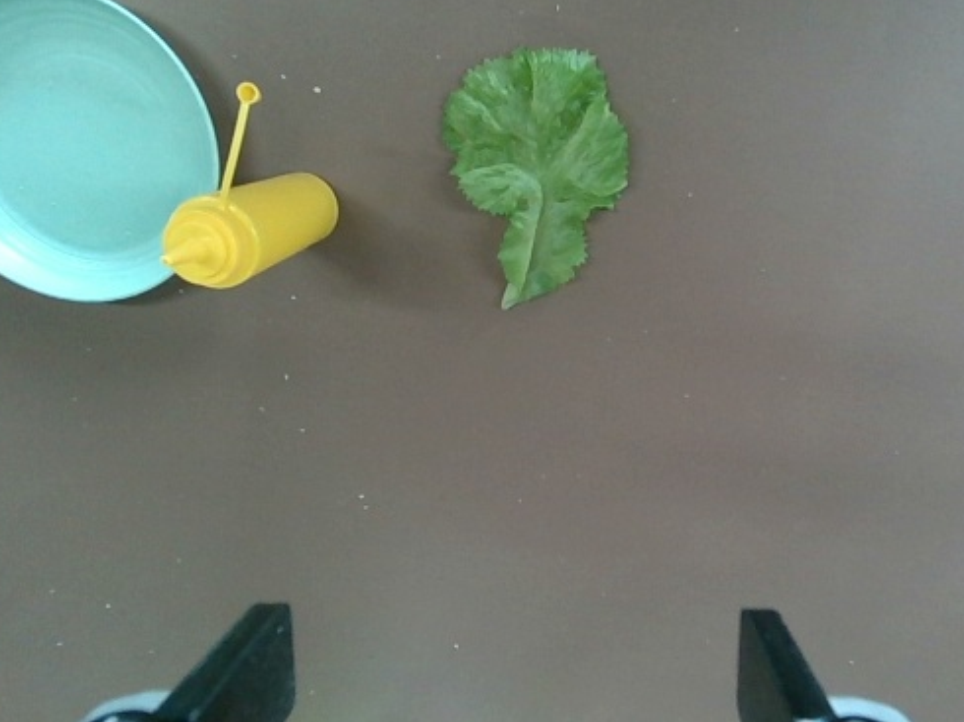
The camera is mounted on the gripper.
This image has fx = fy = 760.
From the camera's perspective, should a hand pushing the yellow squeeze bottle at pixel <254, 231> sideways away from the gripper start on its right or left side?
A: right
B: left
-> A
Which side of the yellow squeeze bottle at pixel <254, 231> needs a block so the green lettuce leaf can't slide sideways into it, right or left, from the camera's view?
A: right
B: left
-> A
